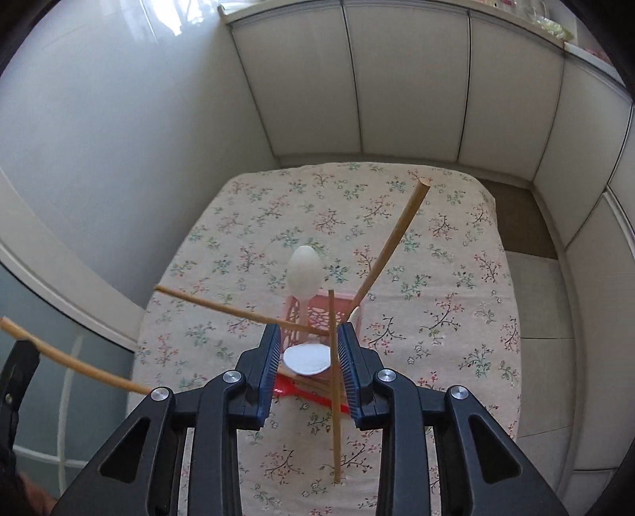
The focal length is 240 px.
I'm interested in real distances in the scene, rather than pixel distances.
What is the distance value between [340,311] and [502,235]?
0.826 meters

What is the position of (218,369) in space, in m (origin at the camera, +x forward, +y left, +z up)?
(0.315, 0.133, -0.147)

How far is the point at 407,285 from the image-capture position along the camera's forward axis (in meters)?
0.335

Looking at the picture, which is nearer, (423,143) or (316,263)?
(316,263)

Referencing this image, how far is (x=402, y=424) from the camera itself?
5.5cm

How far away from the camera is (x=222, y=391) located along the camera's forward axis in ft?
0.224

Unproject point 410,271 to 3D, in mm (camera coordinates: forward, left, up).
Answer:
(345, -152, -5)

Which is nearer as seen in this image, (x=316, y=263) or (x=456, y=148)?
(x=316, y=263)

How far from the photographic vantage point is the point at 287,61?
0.628 m

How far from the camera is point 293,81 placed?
0.698 m

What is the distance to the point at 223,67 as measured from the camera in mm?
578

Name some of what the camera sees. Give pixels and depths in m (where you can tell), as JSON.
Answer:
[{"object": "white spoon", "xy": [303, 271], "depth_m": 0.231}, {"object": "grey wall", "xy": [99, 139]}, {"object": "red utensil", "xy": [293, 390], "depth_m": 0.281}, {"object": "loose chopstick", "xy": [335, 380]}, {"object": "table", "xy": [457, 278], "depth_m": 0.322}, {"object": "pink utensil basket", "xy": [317, 318], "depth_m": 0.262}]

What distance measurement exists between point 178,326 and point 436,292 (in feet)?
1.352

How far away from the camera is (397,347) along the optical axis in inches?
11.32

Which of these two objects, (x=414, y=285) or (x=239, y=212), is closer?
(x=414, y=285)

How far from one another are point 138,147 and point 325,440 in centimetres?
66.1

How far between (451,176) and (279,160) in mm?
832

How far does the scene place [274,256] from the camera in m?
0.408
